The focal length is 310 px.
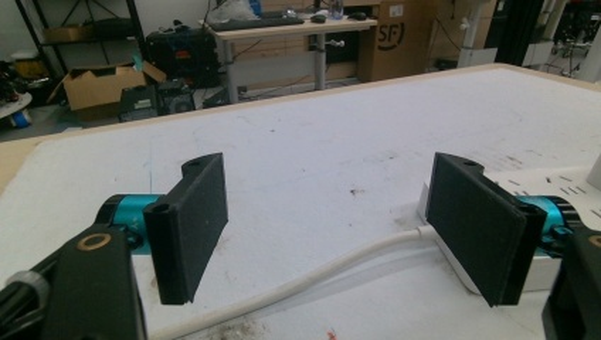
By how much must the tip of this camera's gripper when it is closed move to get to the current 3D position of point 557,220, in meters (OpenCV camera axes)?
(0.055, 0.005, -0.037)

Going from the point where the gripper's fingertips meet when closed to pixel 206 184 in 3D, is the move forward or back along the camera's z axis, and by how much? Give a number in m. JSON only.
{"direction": "back", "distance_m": 0.026}

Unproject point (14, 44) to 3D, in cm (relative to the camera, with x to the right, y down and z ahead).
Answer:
(-224.9, -98.7, 241.0)

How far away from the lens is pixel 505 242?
0.242 feet

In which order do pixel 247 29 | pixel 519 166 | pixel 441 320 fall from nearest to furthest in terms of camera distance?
pixel 441 320
pixel 519 166
pixel 247 29

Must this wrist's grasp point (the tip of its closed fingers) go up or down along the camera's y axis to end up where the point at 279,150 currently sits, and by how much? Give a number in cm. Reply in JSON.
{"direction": "up", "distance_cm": 2.9}

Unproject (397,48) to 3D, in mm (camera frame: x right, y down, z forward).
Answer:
(803, -1008, 2547)

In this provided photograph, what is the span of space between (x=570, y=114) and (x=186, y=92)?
1.577 m

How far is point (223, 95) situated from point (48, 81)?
1437 millimetres

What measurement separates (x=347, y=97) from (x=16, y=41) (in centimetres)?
312.7

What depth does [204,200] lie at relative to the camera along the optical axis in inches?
3.37

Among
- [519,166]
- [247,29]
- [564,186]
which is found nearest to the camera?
[564,186]

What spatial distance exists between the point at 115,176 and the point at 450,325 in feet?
1.041

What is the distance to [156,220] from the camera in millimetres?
69

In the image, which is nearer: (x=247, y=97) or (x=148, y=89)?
(x=148, y=89)

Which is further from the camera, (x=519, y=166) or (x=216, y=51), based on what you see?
(x=216, y=51)

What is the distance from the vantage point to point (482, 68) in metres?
0.610

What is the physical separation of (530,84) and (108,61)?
3.041 metres

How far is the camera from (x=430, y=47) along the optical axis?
2.646 m

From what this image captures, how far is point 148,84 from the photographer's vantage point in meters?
2.184

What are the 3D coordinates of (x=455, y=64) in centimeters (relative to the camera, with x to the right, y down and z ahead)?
(137.3, -93.8, 271.5)

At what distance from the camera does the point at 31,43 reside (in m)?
2.437

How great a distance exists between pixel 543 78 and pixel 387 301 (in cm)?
58.1

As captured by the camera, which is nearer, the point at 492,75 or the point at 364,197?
the point at 364,197

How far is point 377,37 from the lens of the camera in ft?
8.009

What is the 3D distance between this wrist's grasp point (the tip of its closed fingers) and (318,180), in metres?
0.182

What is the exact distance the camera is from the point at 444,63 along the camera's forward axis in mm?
2754
